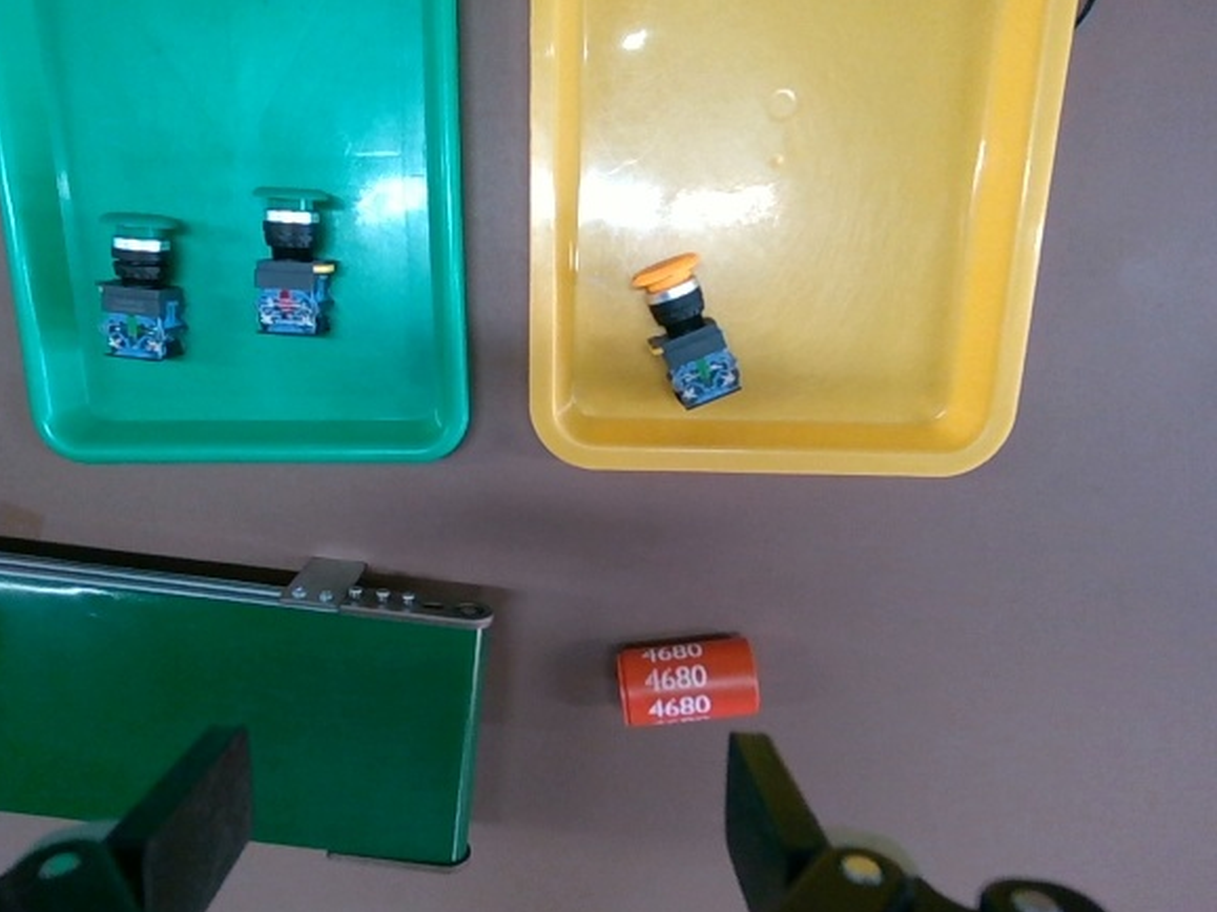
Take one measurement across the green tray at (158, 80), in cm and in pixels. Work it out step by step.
Physical size: about 25.1 cm
Edges: (0, 206), (459, 202)
Apparent size = sqrt((459 - 0)^2 + (206 - 202)^2) = 459 px
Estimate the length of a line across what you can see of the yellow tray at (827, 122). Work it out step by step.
Physical size: about 26.4 cm
Edges: (532, 212), (1043, 212)
Apparent size = 1043 - 532 = 511 px
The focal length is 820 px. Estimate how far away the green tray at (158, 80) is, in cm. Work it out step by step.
Depth = focal length * physical size / apparent size = 820 * 25.1 / 459 = 44.8 cm
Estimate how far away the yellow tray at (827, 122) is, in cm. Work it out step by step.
Depth = focal length * physical size / apparent size = 820 * 26.4 / 511 = 42.4 cm
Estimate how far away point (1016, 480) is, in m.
0.472
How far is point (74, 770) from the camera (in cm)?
46.0
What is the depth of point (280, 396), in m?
0.480
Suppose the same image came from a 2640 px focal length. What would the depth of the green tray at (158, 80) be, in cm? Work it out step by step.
Depth = focal length * physical size / apparent size = 2640 * 25.1 / 459 = 144.4 cm
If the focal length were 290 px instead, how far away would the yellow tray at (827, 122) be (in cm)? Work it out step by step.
Depth = focal length * physical size / apparent size = 290 * 26.4 / 511 = 15.0 cm
